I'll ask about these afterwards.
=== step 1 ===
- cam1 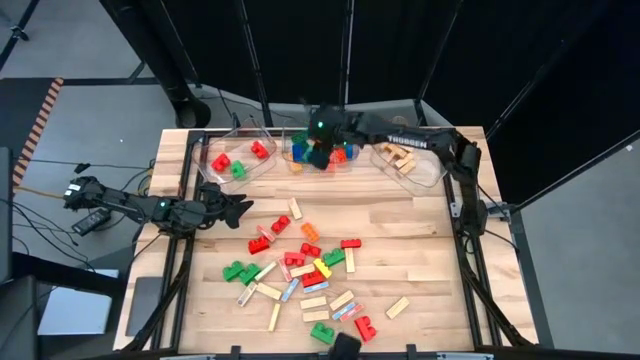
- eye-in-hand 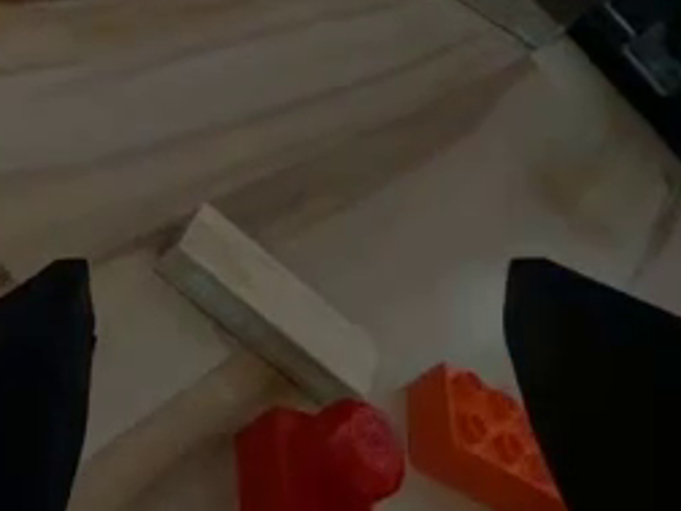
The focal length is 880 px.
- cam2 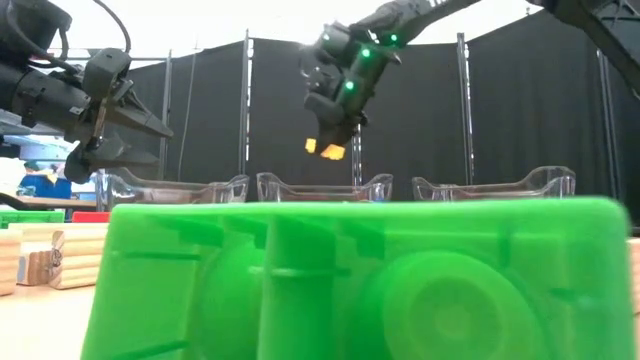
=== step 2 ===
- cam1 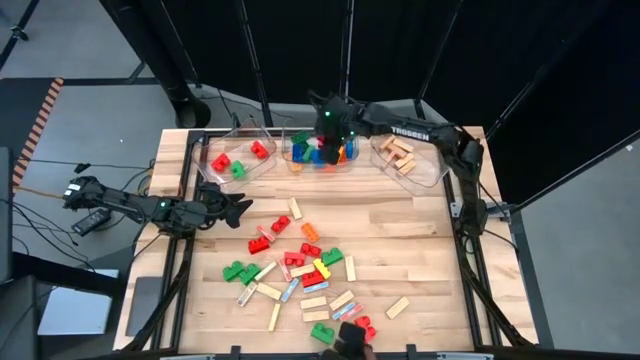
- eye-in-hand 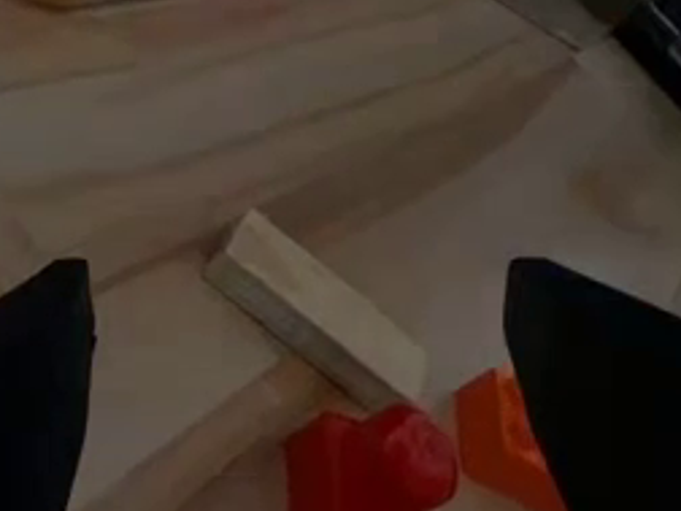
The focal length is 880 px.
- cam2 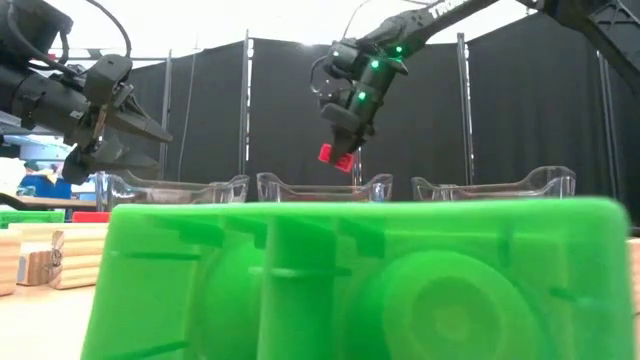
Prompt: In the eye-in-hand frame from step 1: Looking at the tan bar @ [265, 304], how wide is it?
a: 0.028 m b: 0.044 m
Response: a

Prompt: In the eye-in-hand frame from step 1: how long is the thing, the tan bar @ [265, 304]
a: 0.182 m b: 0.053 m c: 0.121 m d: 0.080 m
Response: d

